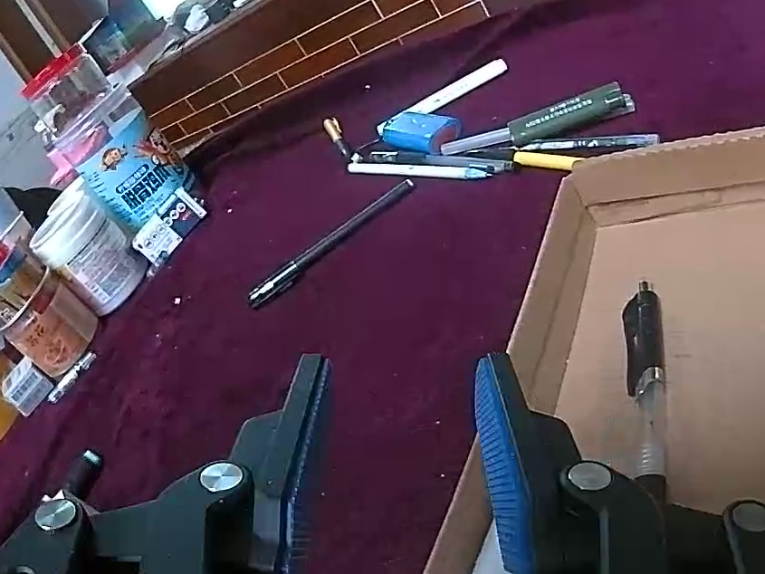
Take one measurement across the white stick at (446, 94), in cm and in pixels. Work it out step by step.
Real span ~ 9.2 cm
Edge pixels: (413, 113), (505, 63)
Apparent span = sqrt((505 - 413)**2 + (113 - 63)**2) = 105 px
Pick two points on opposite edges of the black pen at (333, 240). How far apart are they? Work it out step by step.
Real span ~ 14.4 cm
Edge pixels: (250, 304), (412, 181)
Apparent span = sqrt((412 - 250)**2 + (304 - 181)**2) = 203 px
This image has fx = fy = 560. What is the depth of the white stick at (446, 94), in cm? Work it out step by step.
Distance from the camera = focal length * real span / apparent span = 560 * 9.2 / 105 = 49.1 cm
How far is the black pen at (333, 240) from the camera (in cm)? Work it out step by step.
Distance from the camera = focal length * real span / apparent span = 560 * 14.4 / 203 = 39.7 cm
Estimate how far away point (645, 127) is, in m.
0.315
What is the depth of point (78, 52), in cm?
48.3
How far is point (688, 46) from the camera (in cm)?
35.1
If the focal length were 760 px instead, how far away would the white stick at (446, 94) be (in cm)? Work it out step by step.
Distance from the camera = focal length * real span / apparent span = 760 * 9.2 / 105 = 66.6 cm
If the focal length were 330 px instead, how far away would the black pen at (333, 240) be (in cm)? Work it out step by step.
Distance from the camera = focal length * real span / apparent span = 330 * 14.4 / 203 = 23.4 cm
